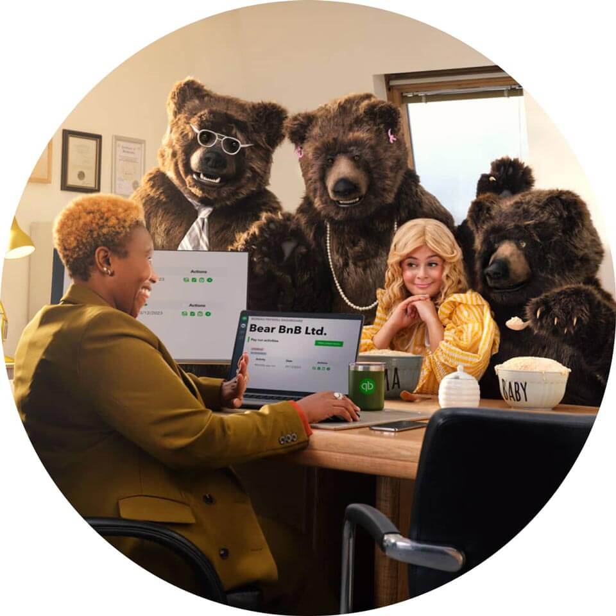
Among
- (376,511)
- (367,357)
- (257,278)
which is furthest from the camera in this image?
(257,278)

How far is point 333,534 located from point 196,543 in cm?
73

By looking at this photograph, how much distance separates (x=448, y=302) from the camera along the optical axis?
2174mm

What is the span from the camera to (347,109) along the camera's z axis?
91.4 inches

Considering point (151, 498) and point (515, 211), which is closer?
point (151, 498)

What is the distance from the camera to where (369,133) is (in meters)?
2.29

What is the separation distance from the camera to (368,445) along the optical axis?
1452 mm

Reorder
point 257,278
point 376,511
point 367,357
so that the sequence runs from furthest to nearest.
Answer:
1. point 257,278
2. point 367,357
3. point 376,511

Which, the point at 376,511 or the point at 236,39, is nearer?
the point at 376,511

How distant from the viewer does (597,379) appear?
77.8 inches

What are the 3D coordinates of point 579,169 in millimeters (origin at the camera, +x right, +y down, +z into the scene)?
(665, -339, 1988)

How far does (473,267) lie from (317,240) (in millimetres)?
475

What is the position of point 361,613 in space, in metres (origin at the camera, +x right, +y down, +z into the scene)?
(0.10, 0.60, 1.58)

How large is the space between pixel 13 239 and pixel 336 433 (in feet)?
5.20

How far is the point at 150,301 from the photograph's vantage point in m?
2.40

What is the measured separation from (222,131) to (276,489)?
1.10 meters

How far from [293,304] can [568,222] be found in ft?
2.67

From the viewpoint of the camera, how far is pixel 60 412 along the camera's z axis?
147cm

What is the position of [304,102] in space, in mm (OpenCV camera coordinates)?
(-10, -607, 2402)

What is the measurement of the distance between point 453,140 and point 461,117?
0.06 m

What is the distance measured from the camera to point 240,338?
6.56 feet

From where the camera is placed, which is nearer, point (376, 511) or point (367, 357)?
point (376, 511)

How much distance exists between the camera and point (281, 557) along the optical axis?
170 centimetres
